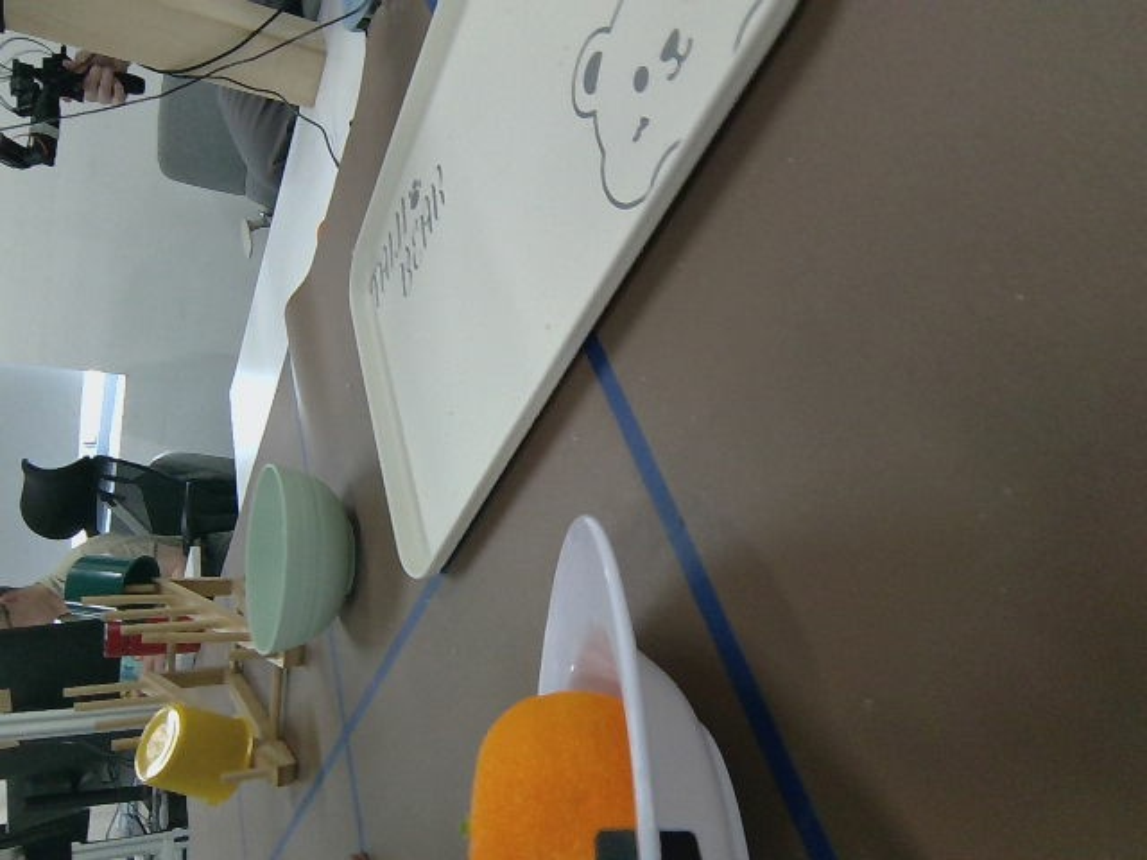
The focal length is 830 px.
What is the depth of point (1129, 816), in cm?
15.9
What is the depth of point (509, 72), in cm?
41.8
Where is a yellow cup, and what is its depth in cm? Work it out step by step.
Position in the image: (189, 744)
Edge pixels: (142, 736), (245, 767)
Size in the image = √((245 - 142)² + (767 - 736)²) = 108 px
Actual size ≈ 9.1 cm
Distance = focal length · actual size / size in the image = 830 · 9.1 / 108 = 69.9 cm
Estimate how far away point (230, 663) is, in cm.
93.9
